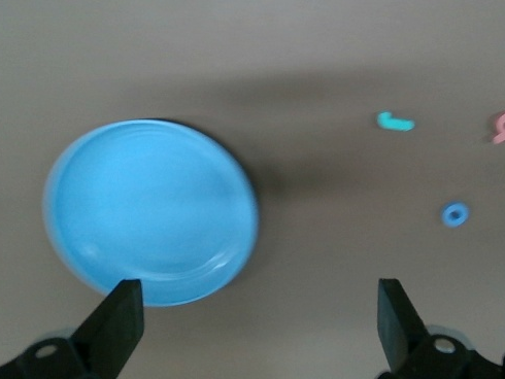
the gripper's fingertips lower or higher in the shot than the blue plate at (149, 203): Lower.
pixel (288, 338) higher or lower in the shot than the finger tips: Lower.
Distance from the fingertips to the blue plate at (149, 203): 10.6 inches.
